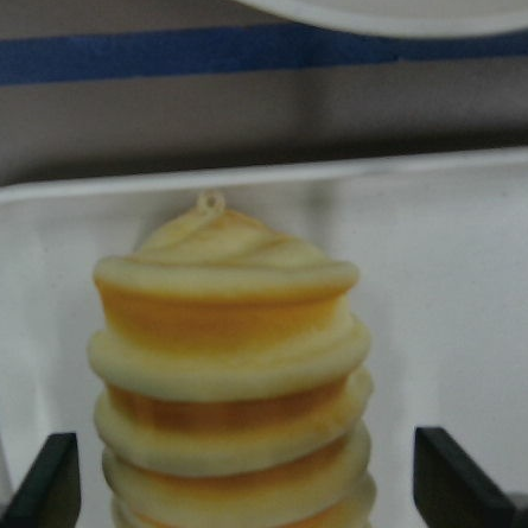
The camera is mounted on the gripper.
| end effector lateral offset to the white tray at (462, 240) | 5.5 cm to the right |
